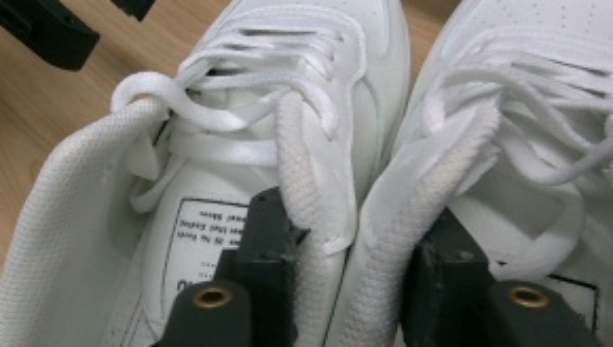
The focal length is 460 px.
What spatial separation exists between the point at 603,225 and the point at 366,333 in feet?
0.190

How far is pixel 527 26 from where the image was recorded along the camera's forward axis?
6.13 inches

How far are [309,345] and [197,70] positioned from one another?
91mm

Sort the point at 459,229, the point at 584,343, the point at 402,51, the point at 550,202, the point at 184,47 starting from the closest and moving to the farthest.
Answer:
the point at 584,343 < the point at 459,229 < the point at 550,202 < the point at 402,51 < the point at 184,47

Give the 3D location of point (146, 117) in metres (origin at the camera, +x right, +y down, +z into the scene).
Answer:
(-0.039, -0.014, 0.113)

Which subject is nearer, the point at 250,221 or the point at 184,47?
the point at 250,221

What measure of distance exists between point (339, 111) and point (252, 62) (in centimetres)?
3.4

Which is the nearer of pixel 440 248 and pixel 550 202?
pixel 440 248

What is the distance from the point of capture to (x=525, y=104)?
0.112 meters

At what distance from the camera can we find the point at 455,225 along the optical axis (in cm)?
9.0

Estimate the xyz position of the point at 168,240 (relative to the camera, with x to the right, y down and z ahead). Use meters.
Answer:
(-0.037, 0.018, 0.122)

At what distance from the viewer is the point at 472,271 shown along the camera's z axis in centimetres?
7.4

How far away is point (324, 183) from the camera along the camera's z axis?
0.100 metres

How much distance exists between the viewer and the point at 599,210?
0.327ft

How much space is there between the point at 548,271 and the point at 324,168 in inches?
2.24

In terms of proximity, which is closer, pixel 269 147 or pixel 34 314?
pixel 34 314

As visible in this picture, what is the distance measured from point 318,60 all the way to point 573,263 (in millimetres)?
85

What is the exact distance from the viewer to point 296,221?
0.093 m

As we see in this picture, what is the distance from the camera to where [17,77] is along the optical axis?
0.277m

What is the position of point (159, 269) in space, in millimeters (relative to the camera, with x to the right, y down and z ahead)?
(-38, 25, 119)

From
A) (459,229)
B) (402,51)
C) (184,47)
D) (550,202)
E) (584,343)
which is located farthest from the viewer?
(184,47)

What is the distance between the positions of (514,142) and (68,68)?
164mm

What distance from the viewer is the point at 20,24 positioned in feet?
0.562
